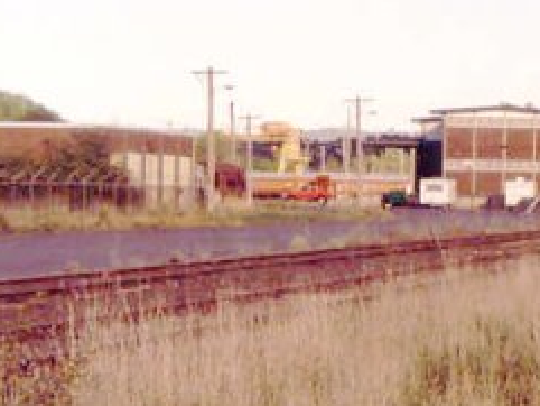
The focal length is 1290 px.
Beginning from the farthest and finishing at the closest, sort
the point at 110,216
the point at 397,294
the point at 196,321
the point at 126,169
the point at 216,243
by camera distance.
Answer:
1. the point at 126,169
2. the point at 110,216
3. the point at 216,243
4. the point at 397,294
5. the point at 196,321

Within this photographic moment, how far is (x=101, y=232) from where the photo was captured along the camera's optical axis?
140 ft

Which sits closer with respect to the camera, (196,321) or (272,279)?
(196,321)

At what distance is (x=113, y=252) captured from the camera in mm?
29360

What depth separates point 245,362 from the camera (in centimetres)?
975

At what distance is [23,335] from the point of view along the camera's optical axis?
13317mm

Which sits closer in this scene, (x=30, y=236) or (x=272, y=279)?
(x=272, y=279)

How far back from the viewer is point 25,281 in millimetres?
18590

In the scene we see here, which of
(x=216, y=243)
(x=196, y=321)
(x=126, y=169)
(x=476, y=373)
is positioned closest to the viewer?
(x=476, y=373)

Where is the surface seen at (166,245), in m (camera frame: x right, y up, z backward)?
(-2.69, -1.12, -33.91)

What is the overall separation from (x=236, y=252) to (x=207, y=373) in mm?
21054

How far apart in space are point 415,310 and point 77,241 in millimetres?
23910

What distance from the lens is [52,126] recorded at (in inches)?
3100

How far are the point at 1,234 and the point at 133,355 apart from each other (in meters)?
30.3

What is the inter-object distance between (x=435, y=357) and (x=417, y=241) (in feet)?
76.8

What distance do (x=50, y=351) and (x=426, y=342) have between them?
11.6 ft

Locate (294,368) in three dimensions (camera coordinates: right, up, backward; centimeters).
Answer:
(19, -123, -956)

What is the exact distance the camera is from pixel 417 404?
912 centimetres

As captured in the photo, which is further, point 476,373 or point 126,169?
point 126,169

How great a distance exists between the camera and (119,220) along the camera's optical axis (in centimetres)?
4595

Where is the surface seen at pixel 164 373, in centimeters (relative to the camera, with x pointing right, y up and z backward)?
(-71, -116, -881)

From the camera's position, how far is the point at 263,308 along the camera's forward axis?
49.3ft

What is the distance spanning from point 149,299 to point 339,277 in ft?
17.5
